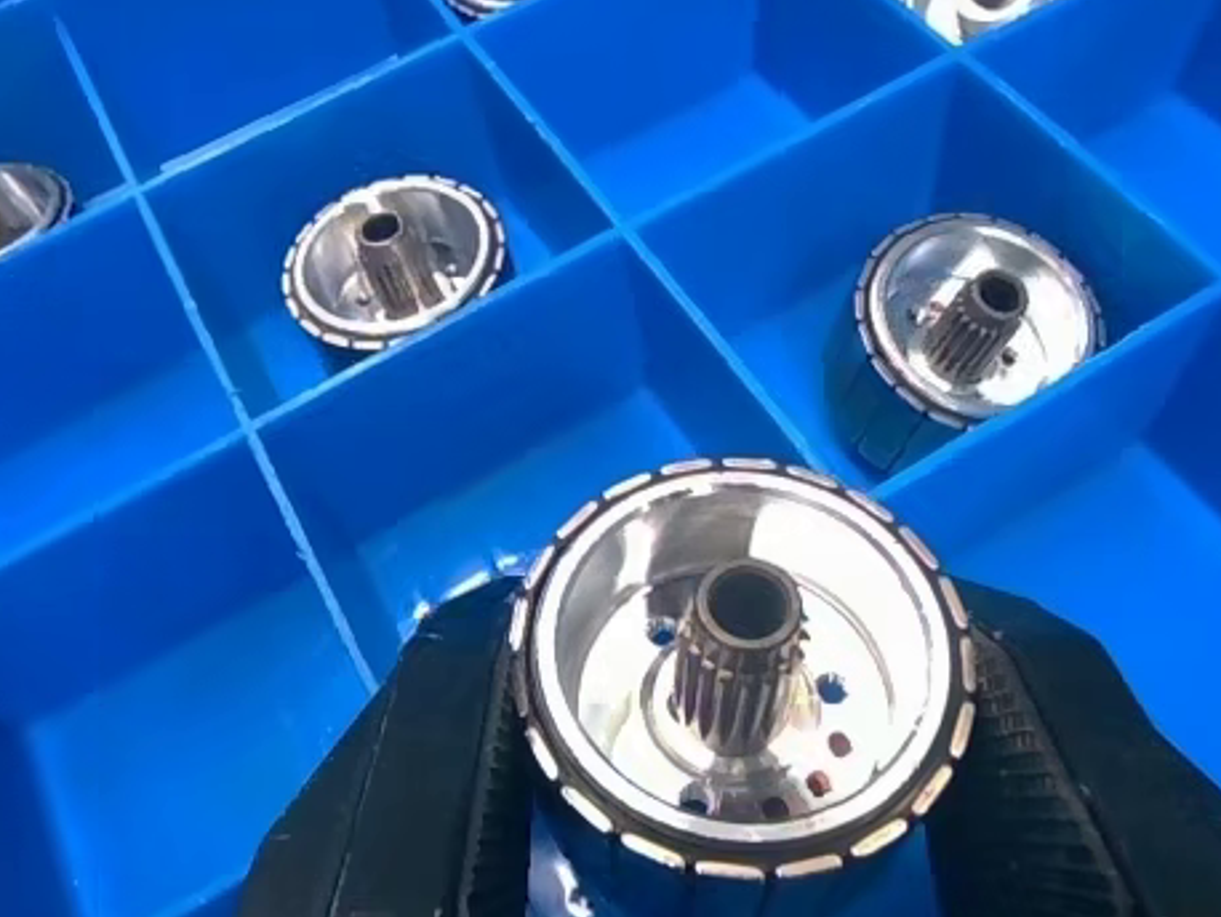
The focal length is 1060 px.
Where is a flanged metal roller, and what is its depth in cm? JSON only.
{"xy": [745, 675], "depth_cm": 7.7}
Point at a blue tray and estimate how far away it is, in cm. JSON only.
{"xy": [105, 550], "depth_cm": 12.9}
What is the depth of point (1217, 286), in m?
0.12
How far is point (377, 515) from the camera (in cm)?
15.2
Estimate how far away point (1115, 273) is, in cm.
13.9
